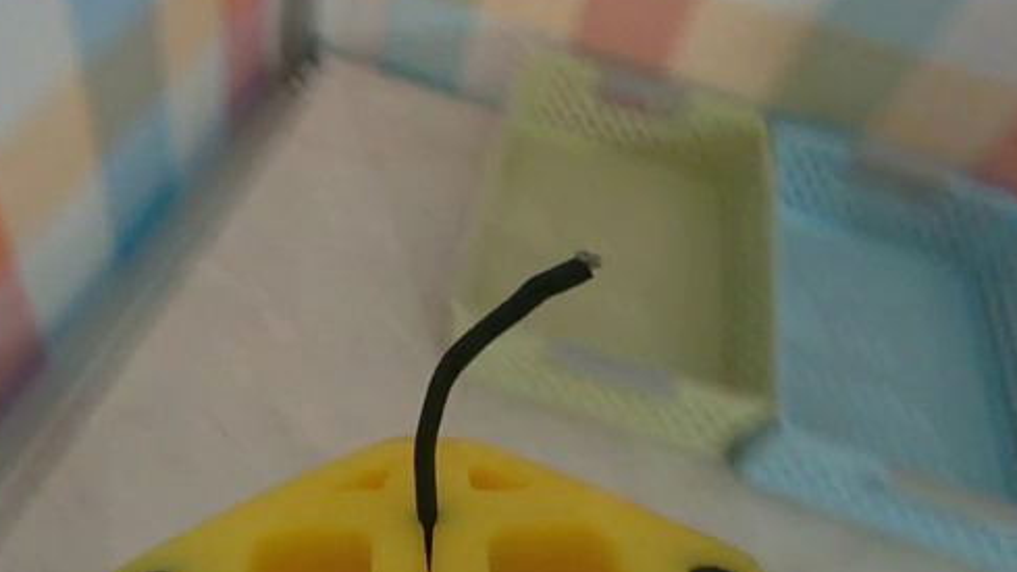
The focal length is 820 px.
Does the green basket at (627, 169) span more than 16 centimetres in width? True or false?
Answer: True.
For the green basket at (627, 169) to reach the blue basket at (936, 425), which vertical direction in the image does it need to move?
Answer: down
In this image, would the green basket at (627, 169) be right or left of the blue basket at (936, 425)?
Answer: left
